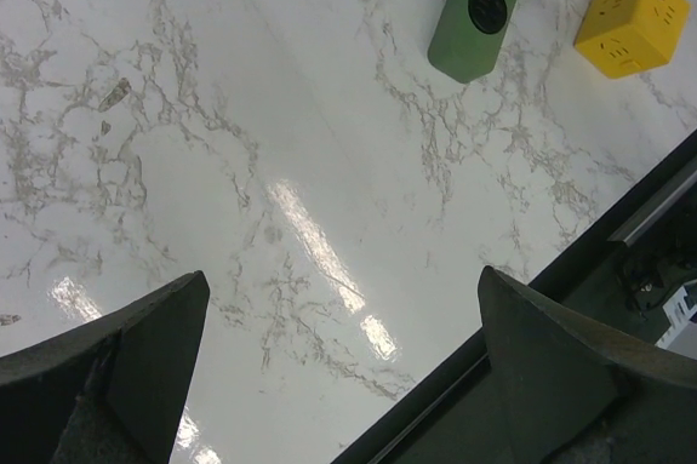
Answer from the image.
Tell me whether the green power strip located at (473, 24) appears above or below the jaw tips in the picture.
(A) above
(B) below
(A)
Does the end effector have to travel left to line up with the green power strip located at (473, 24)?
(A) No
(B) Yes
(A)
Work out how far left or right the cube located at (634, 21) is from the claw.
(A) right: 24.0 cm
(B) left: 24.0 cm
(A)
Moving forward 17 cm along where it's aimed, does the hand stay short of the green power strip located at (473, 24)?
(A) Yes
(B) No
(A)
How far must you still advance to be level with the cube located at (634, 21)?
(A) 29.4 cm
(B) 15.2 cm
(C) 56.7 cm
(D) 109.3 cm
(A)
